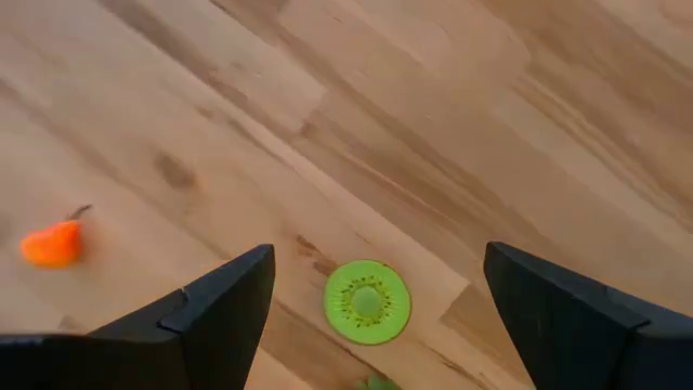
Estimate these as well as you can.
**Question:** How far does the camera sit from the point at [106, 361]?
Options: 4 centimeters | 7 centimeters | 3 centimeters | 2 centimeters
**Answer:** 4 centimeters

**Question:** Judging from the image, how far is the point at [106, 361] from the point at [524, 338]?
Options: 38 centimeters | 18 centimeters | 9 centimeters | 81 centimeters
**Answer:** 9 centimeters

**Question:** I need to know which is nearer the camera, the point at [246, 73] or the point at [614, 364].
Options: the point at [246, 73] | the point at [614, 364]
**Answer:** the point at [614, 364]

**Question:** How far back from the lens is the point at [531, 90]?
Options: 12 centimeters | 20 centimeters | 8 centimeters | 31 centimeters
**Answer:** 20 centimeters

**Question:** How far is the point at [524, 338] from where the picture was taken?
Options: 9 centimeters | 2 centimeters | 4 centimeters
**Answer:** 9 centimeters

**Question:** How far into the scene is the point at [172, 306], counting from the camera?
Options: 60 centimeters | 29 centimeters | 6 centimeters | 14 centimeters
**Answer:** 6 centimeters

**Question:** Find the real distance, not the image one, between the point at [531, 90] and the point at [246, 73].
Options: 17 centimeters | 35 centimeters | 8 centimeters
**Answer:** 17 centimeters

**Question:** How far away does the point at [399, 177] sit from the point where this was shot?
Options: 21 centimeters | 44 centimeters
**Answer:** 21 centimeters

